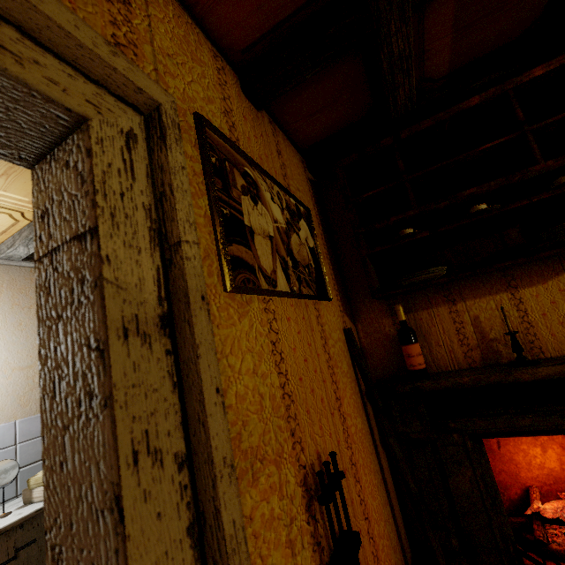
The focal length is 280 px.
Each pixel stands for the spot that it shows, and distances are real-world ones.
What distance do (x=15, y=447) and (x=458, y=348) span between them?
3388mm

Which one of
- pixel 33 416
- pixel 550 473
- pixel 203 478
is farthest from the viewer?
pixel 33 416

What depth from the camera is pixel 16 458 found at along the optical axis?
224cm

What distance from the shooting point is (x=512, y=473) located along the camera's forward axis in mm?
1980

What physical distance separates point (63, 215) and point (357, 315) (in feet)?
6.00

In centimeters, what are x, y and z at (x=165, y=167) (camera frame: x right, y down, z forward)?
(-27, -27, 66)

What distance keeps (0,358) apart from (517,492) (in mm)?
4049

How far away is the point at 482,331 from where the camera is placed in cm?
172

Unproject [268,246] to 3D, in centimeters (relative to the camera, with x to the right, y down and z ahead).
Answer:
(-5, -14, 112)

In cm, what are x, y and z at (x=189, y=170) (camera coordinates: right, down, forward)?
(-27, -32, 81)

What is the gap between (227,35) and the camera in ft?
3.95

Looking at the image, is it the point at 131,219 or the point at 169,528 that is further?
the point at 131,219

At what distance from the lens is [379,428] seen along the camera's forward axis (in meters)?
1.85

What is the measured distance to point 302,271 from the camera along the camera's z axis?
1381mm

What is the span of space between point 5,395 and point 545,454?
4045 millimetres

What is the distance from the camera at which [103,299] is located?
0.48 meters

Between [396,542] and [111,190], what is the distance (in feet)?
6.82

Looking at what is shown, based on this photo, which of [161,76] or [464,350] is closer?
[161,76]

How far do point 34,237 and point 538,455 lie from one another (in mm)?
2927

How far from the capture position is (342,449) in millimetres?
1223

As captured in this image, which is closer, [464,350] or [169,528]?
[169,528]

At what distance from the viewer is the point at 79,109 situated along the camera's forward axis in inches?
21.0

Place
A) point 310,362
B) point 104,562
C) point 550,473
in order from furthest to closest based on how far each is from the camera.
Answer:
point 550,473
point 310,362
point 104,562
